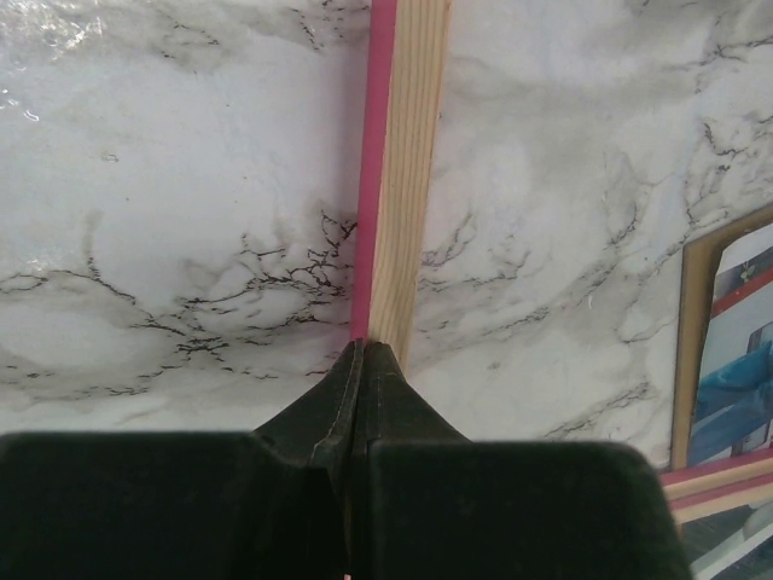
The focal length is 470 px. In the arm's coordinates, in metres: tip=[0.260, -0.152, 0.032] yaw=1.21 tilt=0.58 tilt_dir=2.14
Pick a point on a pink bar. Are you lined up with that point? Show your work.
Pink bar: at (379, 102)
Where the gripper would land: (350, 328)
Gap right in the image ≈ 0.009 m
Gap up in the image ≈ 0.074 m
Image right, in the arm's axes = (cos(yaw), sin(yaw)) = (cos(1.21), sin(1.21)) = (0.353, 0.936)
Image up, in the arm's axes = (-sin(yaw), cos(yaw)) = (-0.936, 0.353)
Move = gap right × image right + gap up × image up = 0.009 × (0.353, 0.936) + 0.074 × (-0.936, 0.353) = (-0.066, 0.035) m
Goal = tip + move = (0.260, -0.152) + (-0.066, 0.035) = (0.194, -0.117) m
Distance to move = √((-0.066)² + 0.035²) = 0.075 m
Lined up (within 0.02 m)? 0.075 ≥ 0.02, so no
